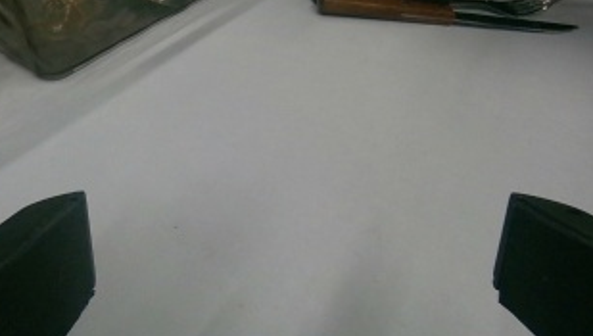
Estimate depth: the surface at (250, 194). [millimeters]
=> 177 millimetres.
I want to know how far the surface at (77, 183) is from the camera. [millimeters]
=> 163 millimetres.
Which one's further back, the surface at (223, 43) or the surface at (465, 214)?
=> The surface at (223, 43).
